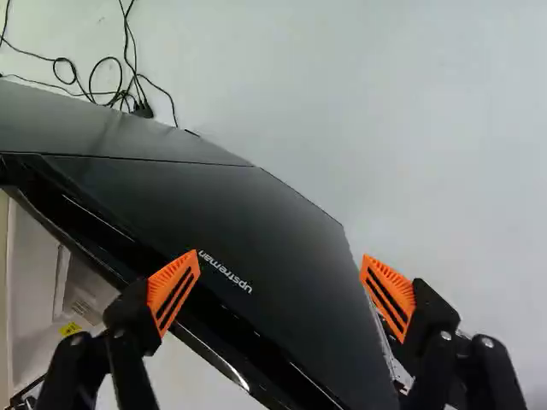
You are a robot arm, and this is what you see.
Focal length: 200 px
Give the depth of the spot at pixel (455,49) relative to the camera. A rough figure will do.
0.71 metres
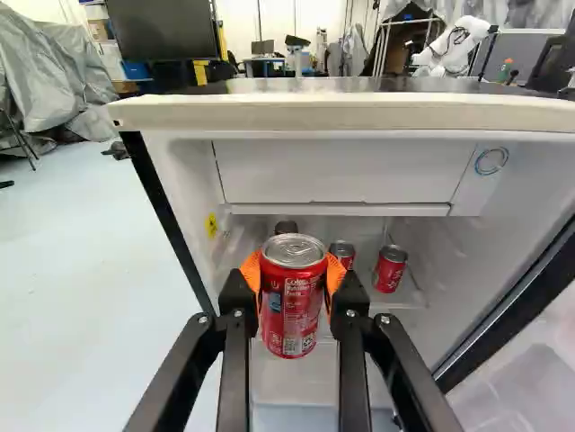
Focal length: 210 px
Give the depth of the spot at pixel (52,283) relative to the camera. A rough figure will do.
1.01 metres
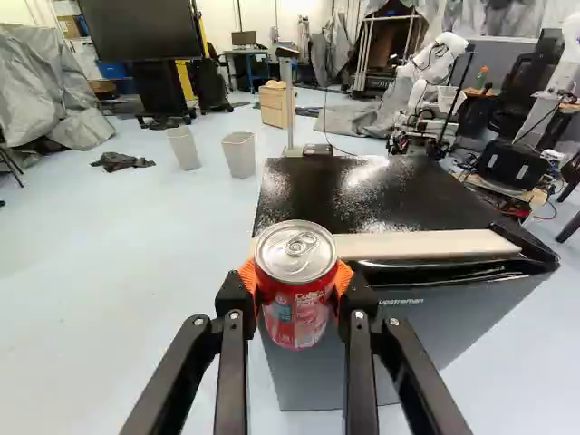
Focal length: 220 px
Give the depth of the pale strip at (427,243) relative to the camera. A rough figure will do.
0.35 metres
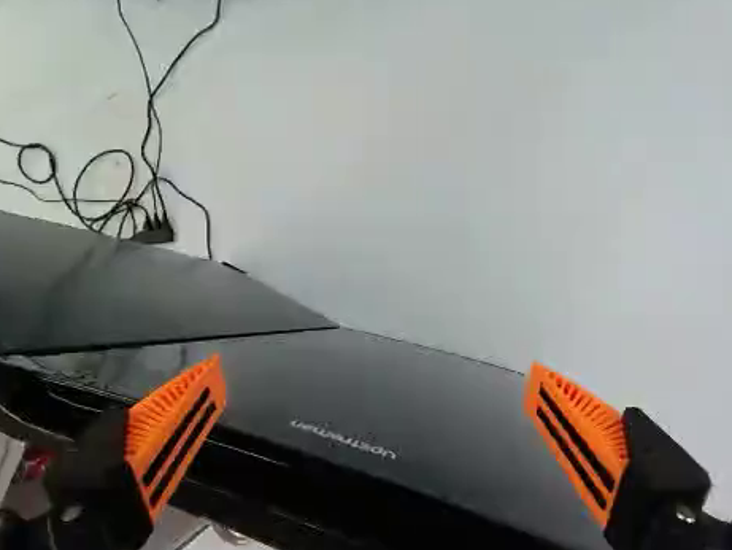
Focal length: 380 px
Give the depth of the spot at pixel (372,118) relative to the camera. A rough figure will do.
1.05 metres
